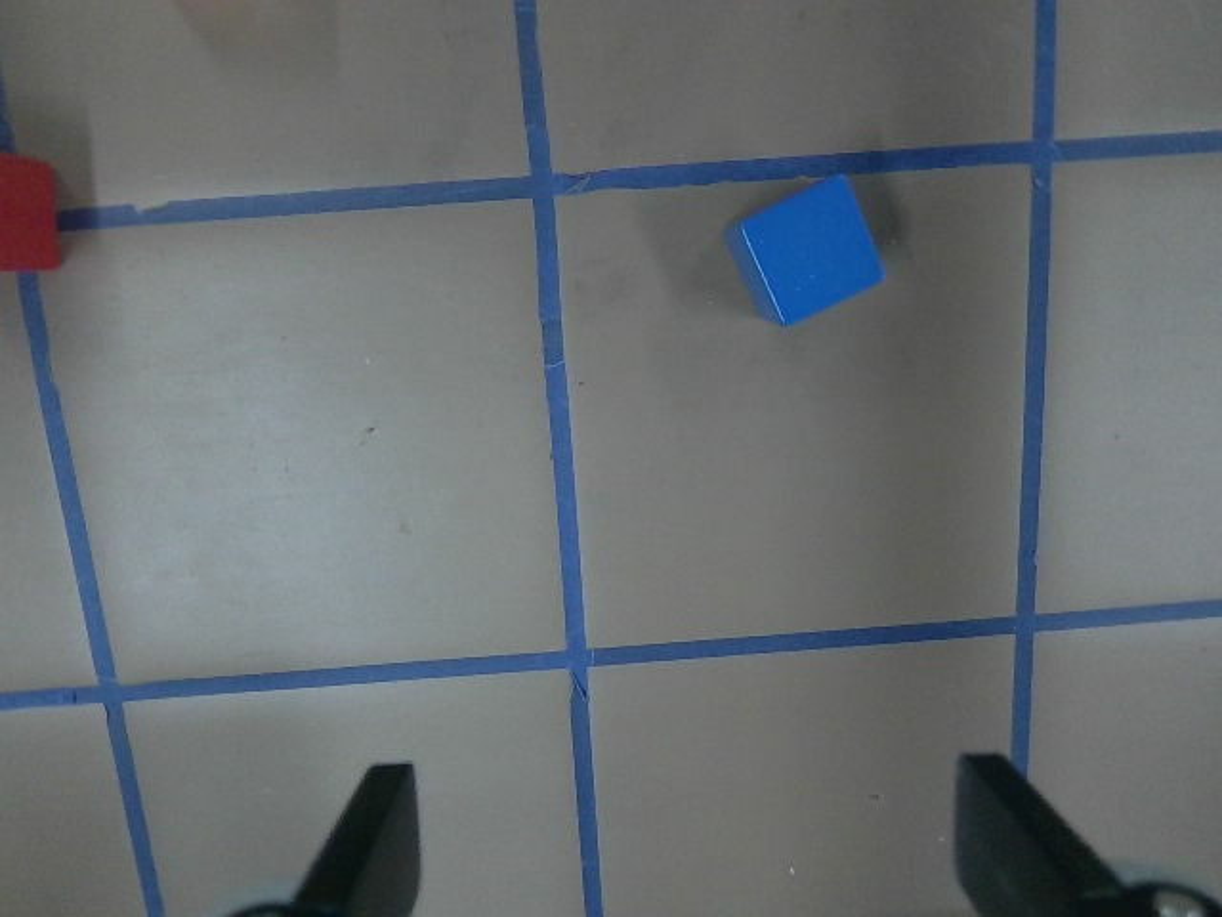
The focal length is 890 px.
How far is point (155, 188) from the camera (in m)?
0.41
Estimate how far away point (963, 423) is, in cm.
44.6
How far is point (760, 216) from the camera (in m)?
0.37
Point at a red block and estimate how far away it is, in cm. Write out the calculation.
Pixel: (27, 180)
Opposite edges: (30, 159), (30, 270)
Apparent size = 270 − 159 = 111 px
Actual size ≈ 4.8 cm
Depth = focal length × actual size / apparent size = 890 × 4.8 / 111 = 38.5 cm
